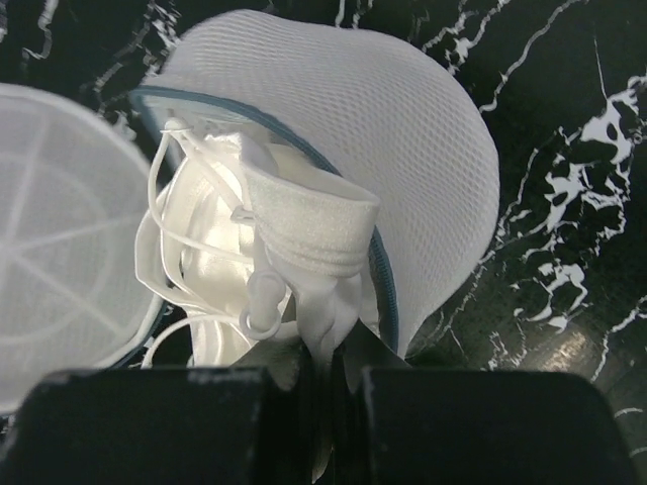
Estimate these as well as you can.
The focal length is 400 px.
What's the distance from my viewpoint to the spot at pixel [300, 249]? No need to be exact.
That's 10 cm.
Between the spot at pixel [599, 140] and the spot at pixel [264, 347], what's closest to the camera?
The spot at pixel [264, 347] is in front.
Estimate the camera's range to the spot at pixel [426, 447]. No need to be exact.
The camera is 3 cm from the spot at pixel [426, 447].
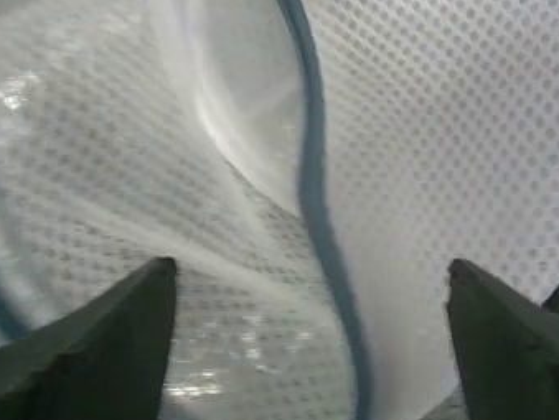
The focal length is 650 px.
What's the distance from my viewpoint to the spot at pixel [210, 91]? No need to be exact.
That's 25 cm.
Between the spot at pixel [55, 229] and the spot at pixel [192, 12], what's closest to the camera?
The spot at pixel [192, 12] is in front.
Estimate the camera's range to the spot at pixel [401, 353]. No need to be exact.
The camera is 22 cm from the spot at pixel [401, 353].
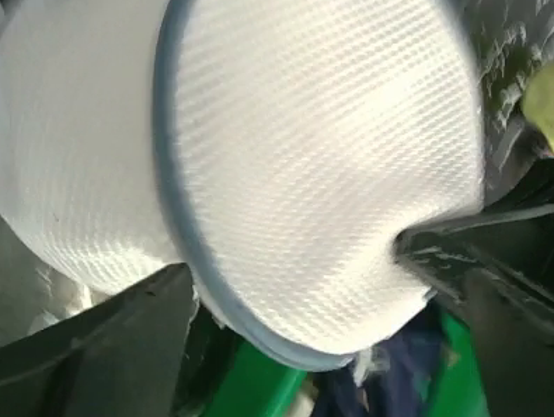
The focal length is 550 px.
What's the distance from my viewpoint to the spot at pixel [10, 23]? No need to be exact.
That's 21 cm.
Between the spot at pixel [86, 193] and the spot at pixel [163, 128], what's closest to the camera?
The spot at pixel [163, 128] is in front.
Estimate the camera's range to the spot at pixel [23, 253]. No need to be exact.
The camera is 26 cm from the spot at pixel [23, 253].
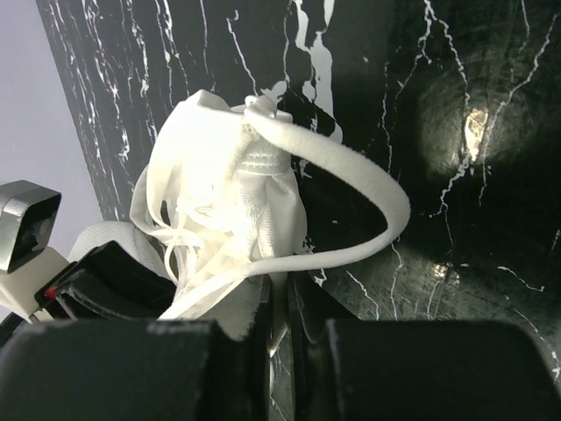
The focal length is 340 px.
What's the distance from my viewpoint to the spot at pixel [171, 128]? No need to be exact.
That's 14 cm.
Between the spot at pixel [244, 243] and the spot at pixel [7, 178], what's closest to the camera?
The spot at pixel [244, 243] is in front.
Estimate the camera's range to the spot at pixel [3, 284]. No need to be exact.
The camera is 18 cm from the spot at pixel [3, 284].
